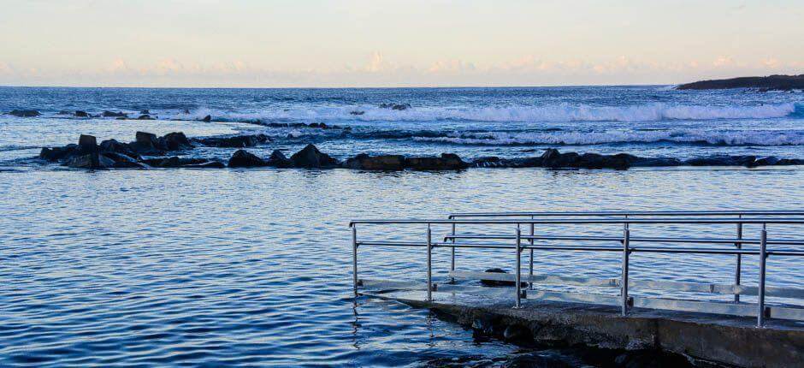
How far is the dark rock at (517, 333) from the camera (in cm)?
856.2
